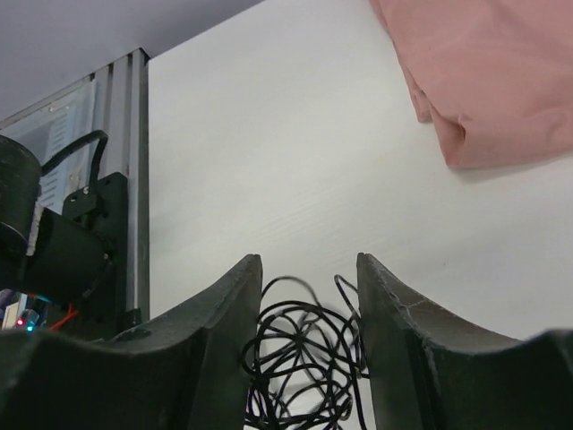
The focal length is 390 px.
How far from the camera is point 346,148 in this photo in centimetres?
30.2

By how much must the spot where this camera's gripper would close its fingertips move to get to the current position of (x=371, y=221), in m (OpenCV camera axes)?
(0.050, -0.013, 0.114)

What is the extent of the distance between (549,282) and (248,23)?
395 mm

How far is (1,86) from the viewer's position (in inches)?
20.56

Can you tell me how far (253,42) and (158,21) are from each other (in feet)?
0.514

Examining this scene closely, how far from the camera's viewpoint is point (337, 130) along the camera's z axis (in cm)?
31.4

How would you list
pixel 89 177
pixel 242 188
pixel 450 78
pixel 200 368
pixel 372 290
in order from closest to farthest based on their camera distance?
pixel 200 368, pixel 372 290, pixel 450 78, pixel 242 188, pixel 89 177

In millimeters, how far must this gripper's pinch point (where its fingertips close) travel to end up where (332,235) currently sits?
124

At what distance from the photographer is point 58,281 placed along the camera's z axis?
0.949ft

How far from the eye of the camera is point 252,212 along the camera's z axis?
1.013 feet

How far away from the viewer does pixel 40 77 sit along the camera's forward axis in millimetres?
522

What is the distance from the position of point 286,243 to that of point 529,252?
0.513 ft

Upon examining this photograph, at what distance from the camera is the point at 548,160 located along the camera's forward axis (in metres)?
0.233

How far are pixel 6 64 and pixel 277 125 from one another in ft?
1.281

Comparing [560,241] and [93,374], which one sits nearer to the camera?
[93,374]

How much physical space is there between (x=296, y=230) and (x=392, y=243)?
7.1 centimetres

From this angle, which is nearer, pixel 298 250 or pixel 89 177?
pixel 298 250

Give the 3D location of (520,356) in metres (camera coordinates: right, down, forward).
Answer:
(0.023, 0.014, 0.036)

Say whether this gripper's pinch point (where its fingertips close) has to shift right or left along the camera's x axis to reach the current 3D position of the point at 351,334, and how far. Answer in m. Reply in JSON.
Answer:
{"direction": "right", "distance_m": 0.031}

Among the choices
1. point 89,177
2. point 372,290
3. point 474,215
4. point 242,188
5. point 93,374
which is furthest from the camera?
point 89,177

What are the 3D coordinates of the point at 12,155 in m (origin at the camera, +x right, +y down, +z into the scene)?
(-0.173, -0.038, 0.256)

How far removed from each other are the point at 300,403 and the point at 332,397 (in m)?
0.021

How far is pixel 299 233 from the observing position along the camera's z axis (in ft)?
0.925

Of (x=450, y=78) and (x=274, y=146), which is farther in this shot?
(x=274, y=146)

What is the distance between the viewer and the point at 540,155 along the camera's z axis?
0.751 ft

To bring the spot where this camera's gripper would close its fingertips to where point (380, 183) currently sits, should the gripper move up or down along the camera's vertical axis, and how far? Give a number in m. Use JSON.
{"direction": "up", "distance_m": 0.040}

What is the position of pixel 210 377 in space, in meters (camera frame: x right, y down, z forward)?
(-0.014, 0.031, 0.074)
